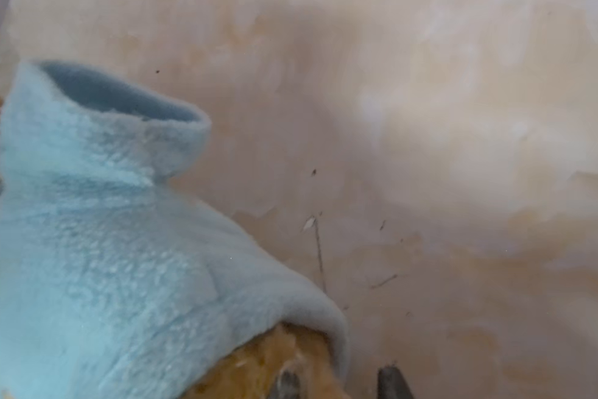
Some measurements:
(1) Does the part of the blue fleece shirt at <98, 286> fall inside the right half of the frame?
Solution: no
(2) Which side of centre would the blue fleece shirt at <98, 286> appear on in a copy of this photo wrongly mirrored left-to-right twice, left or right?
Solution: left
